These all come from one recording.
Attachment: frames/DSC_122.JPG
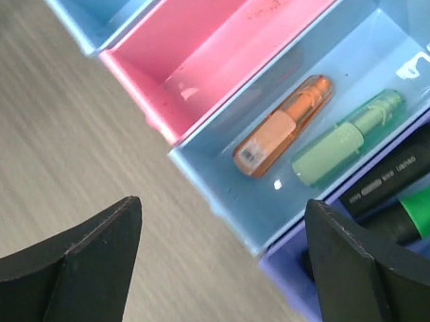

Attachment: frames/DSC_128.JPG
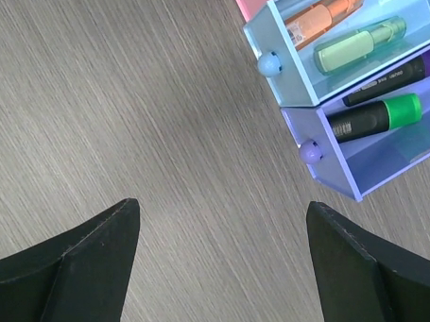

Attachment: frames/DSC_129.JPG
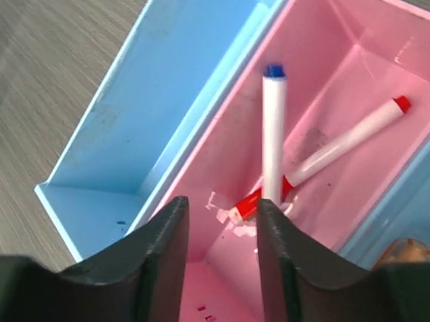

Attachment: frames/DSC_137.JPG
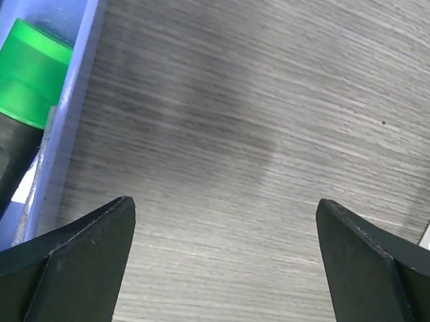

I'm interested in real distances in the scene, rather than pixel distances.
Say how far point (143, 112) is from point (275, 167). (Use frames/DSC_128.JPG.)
4.8 in

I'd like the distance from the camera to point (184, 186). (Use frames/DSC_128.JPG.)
12.4 in

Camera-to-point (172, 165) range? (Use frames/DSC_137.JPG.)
7.0 in

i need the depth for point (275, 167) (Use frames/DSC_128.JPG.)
12.8 in

